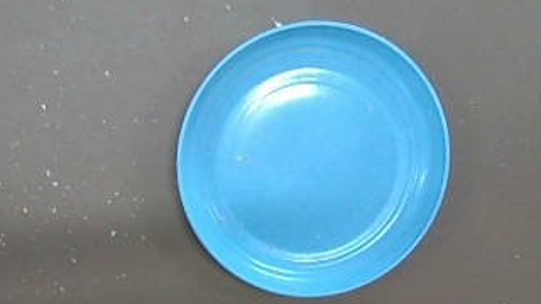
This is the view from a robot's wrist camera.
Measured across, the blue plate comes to 19.8 cm.
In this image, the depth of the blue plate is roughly 48.8 cm.
